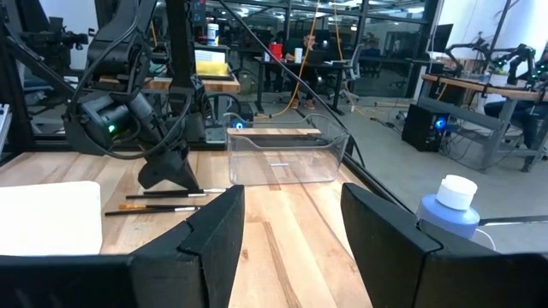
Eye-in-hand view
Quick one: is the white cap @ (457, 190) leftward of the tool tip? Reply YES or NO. NO.
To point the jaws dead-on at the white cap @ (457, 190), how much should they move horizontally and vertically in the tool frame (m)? right: 0.152 and down: 0.062
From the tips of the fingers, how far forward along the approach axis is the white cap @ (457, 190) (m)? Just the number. 0.121
